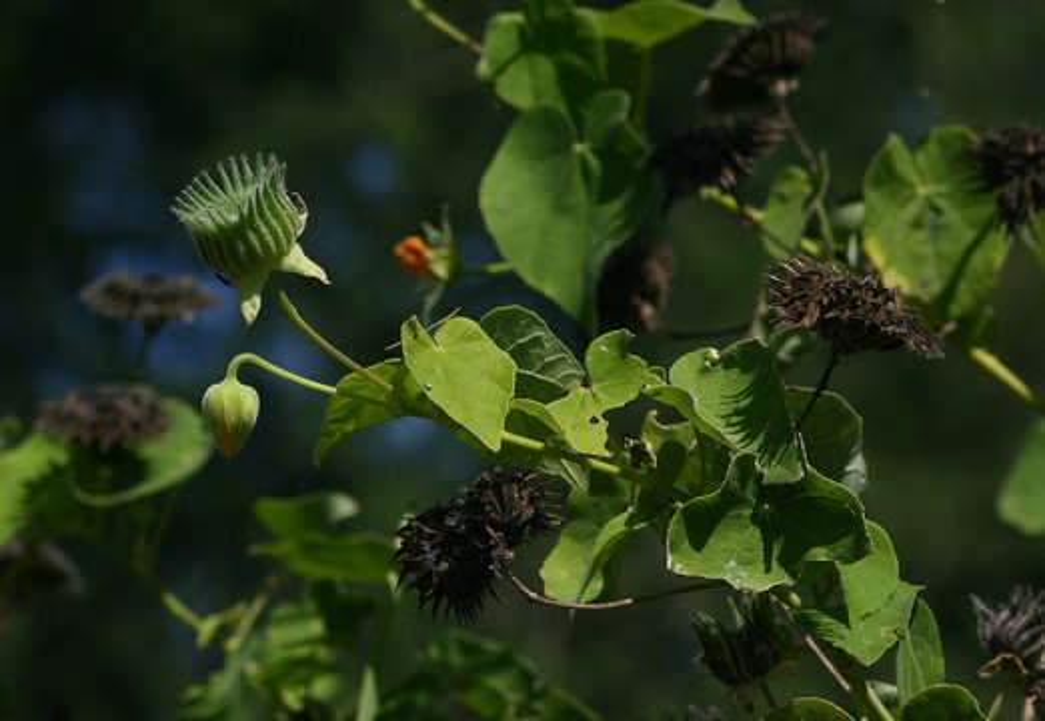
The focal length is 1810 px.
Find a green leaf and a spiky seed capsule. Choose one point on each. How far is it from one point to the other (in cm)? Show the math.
Green leaf: pixel (563, 203), depth ≈ 31.1 cm
Spiky seed capsule: pixel (843, 309), depth ≈ 23.5 cm
Gap in the image plane ≈ 4.0 cm
Depth gap = 31.1 - 23.5 = 7.6 cm
Straight-line distance = √(gap in the image plane² + depth gap²) = √(4.0² + 7.6²) = 8.6 cm
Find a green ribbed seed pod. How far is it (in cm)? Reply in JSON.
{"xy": [247, 225], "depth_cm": 23.3}
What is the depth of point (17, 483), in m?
0.370
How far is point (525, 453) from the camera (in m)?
0.246
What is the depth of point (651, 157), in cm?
30.6
